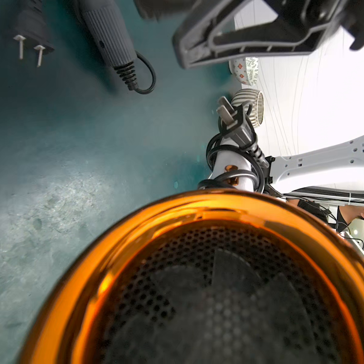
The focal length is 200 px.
**What's the z-distance of point (321, 166) from the camera? Reply in plain English.**
It's 33.5 cm away.

**Which has the lower depth value, point (305, 66) or point (0, 75)? Reply in plain English.**
Point (0, 75) is in front.

**Can you estimate how far point (83, 25) is from point (298, 166)? Reply in plain English.**
Roughly 38.1 cm.

**Camera-to-point (298, 166) range? Reply in plain English.**
About 37.5 cm.

**How much distance separates the camera from point (122, 168)? Reply in plain English.**
Around 27.0 cm.

**Which sits closer to the camera, point (123, 140) or point (83, 25), in this frame? Reply in plain English.**
Point (83, 25), I think.

